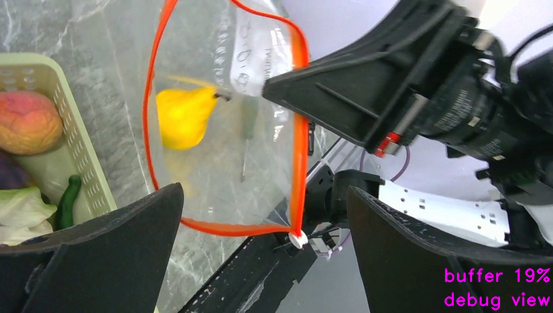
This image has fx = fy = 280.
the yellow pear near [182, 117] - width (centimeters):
6
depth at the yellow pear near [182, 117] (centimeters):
31
